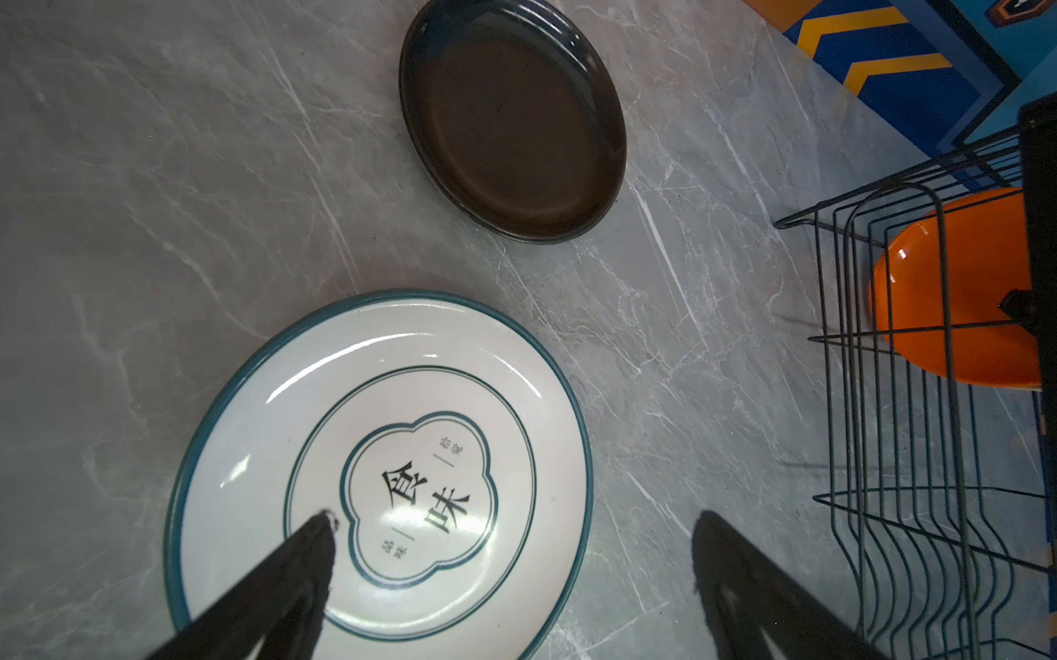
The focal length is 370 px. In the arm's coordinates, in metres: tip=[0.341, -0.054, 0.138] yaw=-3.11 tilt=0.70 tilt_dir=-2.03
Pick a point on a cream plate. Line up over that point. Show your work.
Cream plate: at (402, 416)
Going straight down, the gripper lands at: (440, 461)
Gap right in the picture ≈ -0.019 m
Gap up in the picture ≈ 0.022 m
Picture right, in the arm's axes = (cos(yaw), sin(yaw)) = (cos(-3.11), sin(-3.11)) = (-1.000, -0.032)
Picture up, in the arm's axes = (-sin(yaw), cos(yaw)) = (0.032, -1.000)
Move = gap right × picture right + gap up × picture up = -0.019 × (-1.000, -0.032) + 0.022 × (0.032, -1.000) = (0.020, -0.021) m
Target = tip + move = (0.341, -0.054) + (0.020, -0.021) = (0.361, -0.075) m
Distance to move = √(0.020² + (-0.021)²) = 0.029 m
Lined up to begin with (within 0.02 m)? 0.029 ≥ 0.02, so no
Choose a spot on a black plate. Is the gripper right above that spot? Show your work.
Black plate: at (508, 92)
Going straight down, the gripper lands at: (440, 461)
Gap right in the picture ≈ 0.043 m
Gap up in the picture ≈ 0.212 m
Picture right, in the arm's axes = (cos(yaw), sin(yaw)) = (cos(-3.11), sin(-3.11)) = (-1.000, -0.032)
Picture up, in the arm's axes = (-sin(yaw), cos(yaw)) = (0.032, -1.000)
Move = gap right × picture right + gap up × picture up = 0.043 × (-1.000, -0.032) + 0.212 × (0.032, -1.000) = (-0.036, -0.213) m
Target = tip + move = (0.341, -0.054) + (-0.036, -0.213) = (0.305, -0.267) m
Distance to move = √((-0.036)² + (-0.213)²) = 0.216 m
Lined up (within 0.02 m)? 0.216 ≥ 0.02, so no
